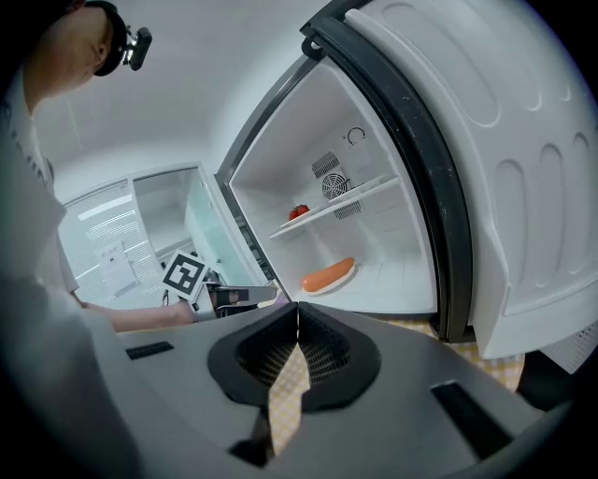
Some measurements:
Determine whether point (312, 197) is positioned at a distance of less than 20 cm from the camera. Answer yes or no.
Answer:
No
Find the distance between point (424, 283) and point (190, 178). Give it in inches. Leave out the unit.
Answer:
97.0
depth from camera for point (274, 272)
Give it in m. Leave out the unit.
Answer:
0.395
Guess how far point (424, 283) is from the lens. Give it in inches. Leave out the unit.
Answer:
8.1
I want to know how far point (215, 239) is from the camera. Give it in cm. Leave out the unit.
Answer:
196.2
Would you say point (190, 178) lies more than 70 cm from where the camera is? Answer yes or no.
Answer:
Yes
